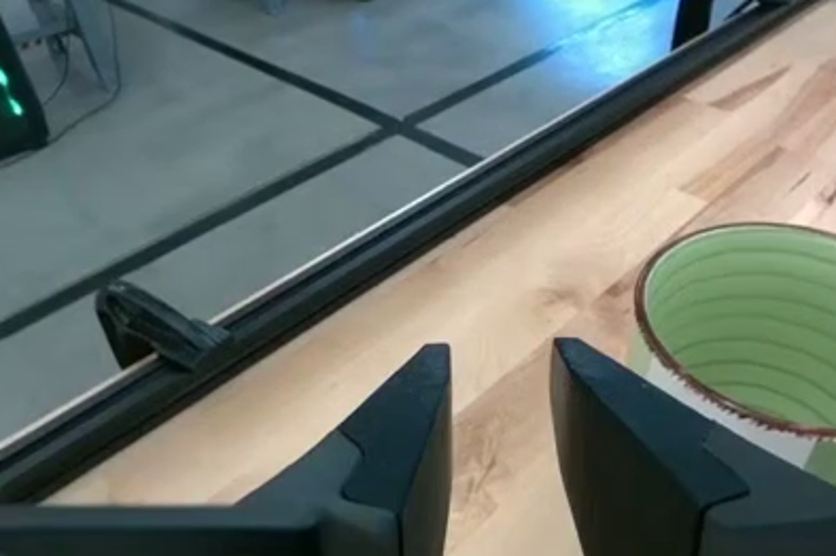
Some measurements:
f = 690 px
what correction lines the end effector up with the black frame rail near (32, 465)? horizontal and vertical
I need it in m. Count left and down as positive.

[+0.175, +0.123]

Which direction and how far sideways to align the fingertips with the green mug near (800, 340) in m? Use signs: + is left.

-0.114

If the hand keeps moving straight where it points, how far until the fingertips are level with the green mug near (800, 340) in m?

0.112

fingertips to the black frame rail near (32, 465), forward component along the approach axis only in m?

0.136

